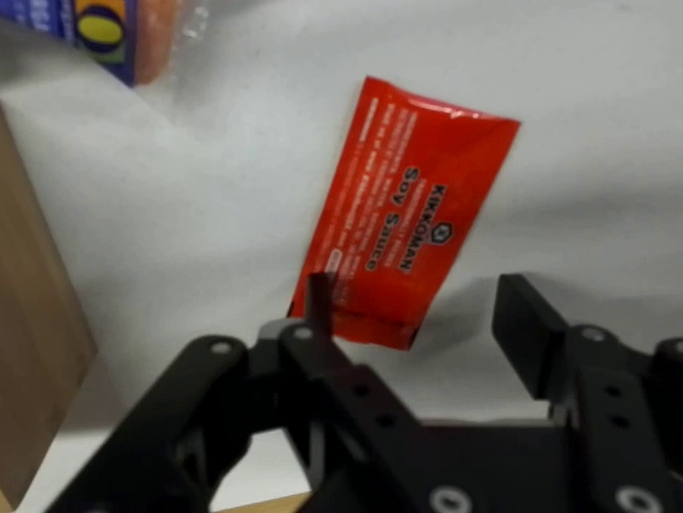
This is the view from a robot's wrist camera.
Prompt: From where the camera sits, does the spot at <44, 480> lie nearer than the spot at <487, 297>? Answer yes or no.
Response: no

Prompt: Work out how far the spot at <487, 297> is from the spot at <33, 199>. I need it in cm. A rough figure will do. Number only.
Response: 14

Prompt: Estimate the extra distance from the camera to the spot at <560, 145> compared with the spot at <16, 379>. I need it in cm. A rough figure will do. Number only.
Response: 2

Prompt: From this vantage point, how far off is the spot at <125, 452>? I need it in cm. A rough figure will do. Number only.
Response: 8

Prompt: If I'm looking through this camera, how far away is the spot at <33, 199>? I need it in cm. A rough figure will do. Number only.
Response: 15

